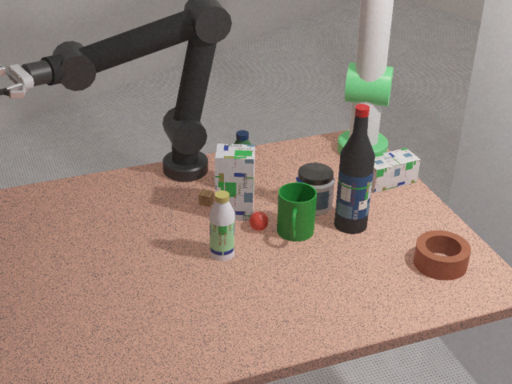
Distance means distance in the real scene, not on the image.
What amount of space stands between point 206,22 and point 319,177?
432 mm

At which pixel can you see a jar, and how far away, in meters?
(319, 183), 1.869 meters

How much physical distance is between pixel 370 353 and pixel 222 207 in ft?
1.382

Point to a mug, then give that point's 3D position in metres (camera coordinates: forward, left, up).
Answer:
(296, 214), at (1.792, -0.088, -0.050)

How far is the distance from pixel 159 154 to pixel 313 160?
1.779m

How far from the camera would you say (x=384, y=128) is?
4.072 meters

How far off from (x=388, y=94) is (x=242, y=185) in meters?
0.459

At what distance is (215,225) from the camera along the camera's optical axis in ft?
5.636

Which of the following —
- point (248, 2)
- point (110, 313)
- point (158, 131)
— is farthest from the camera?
point (248, 2)

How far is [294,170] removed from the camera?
2.092m

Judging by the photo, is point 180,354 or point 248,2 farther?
point 248,2

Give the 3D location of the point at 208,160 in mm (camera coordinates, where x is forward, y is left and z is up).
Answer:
(2122, 123, 82)

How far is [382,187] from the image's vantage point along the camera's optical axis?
2008 millimetres

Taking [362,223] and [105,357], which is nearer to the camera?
[105,357]

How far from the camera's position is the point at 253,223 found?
183.9 centimetres

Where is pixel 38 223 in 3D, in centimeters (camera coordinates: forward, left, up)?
(186.7, 49.5, -7.2)

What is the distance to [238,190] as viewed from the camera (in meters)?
1.850

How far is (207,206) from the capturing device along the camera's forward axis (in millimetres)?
1940

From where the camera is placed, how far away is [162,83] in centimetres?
444.9
